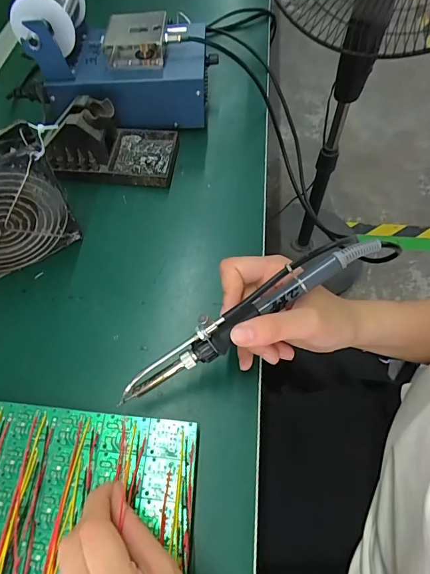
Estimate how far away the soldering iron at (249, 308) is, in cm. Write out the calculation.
Edge pixels: (119, 402), (394, 244)
Physical size across the view ≈ 21.9 cm
Size in the image = sqrt((394 - 119)^2 + (402 - 244)^2) = 317 px
Focal length ≈ 380 px
Depth = focal length * physical size / size in the image = 380 * 21.9 / 317 = 26.3 cm
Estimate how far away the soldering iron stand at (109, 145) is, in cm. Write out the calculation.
Edge pixels: (46, 138), (175, 159)
Physical size across the view ≈ 14.3 cm
Size in the image = sqrt((175 - 46)^2 + (159 - 138)^2) = 131 px
Depth = focal length * physical size / size in the image = 380 * 14.3 / 131 = 41.5 cm
